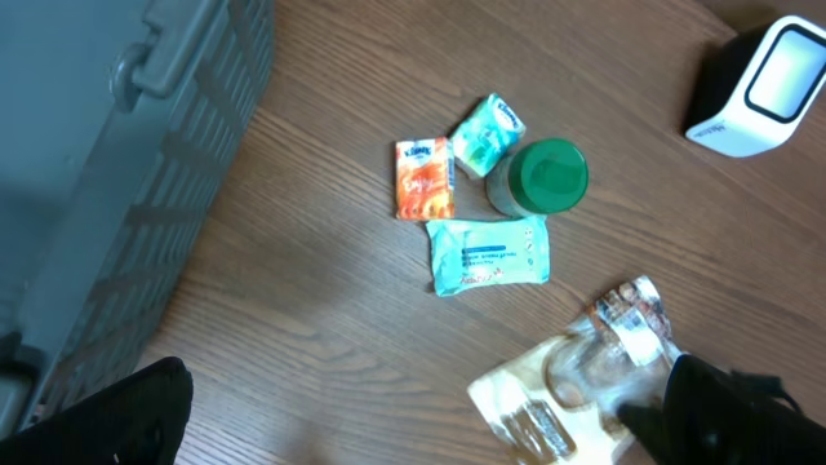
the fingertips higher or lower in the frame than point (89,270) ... Lower
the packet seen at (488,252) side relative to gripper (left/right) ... Right
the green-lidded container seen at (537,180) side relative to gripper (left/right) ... Right
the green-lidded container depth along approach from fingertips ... 10 inches
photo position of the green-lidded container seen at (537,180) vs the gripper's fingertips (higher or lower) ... Higher
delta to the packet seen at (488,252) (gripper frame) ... 3 inches to the right, 5 inches down, 12 inches forward
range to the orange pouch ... 16 inches
